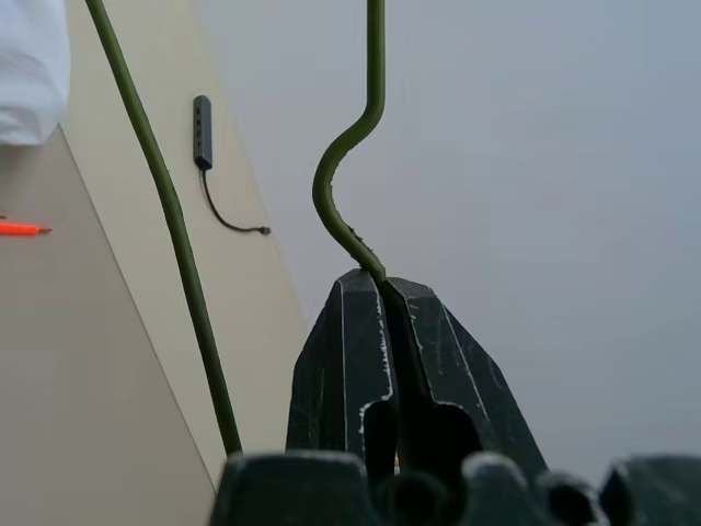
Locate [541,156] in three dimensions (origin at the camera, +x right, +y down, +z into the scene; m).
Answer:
(0.296, -0.159, 0.648)

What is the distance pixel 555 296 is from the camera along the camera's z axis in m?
0.68

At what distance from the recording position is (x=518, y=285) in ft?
2.26

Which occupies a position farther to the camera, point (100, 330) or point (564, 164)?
point (564, 164)

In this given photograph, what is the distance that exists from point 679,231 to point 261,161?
64.6 cm

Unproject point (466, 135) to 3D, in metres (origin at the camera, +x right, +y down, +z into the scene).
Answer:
(0.184, -0.192, 0.655)

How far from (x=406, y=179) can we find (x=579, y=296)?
33.0 cm

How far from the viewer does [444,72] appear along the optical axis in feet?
2.10

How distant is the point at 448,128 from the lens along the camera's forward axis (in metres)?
0.66

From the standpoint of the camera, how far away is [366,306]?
2.88 inches

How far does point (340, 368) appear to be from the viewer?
6.2cm

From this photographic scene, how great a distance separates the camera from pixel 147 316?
357 mm

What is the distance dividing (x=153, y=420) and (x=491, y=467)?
335 millimetres

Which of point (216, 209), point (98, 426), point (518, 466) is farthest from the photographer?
point (216, 209)

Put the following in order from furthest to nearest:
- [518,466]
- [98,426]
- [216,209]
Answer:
[216,209] > [98,426] > [518,466]

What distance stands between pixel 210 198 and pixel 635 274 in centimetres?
63.4

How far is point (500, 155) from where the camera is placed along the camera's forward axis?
65.5cm

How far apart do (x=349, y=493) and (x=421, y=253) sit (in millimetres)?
663

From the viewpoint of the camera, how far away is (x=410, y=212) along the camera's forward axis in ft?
2.25

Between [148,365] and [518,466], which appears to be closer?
[518,466]

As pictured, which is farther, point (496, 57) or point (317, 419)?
point (496, 57)

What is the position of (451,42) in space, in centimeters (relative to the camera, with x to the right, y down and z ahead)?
(15.8, -32.4, 63.3)

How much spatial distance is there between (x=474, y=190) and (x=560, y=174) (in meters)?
0.13
